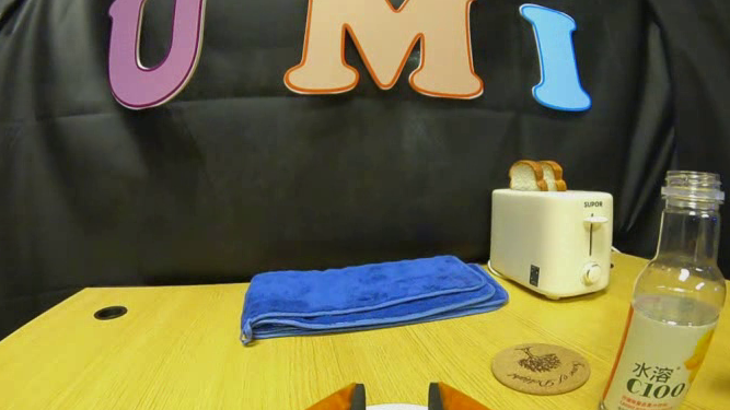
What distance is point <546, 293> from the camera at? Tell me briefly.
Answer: 40.2 cm, roughly.
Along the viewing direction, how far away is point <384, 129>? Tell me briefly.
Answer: Approximately 56.3 cm.
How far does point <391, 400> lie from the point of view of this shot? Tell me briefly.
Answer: Close to 22.5 cm.
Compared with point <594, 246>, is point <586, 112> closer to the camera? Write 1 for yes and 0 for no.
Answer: 0
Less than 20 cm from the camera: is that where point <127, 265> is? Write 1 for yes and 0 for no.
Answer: 0
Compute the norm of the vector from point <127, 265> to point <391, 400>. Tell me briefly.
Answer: Around 53.5 cm, point to point.
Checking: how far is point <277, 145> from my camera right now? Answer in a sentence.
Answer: It's 53.9 cm away.
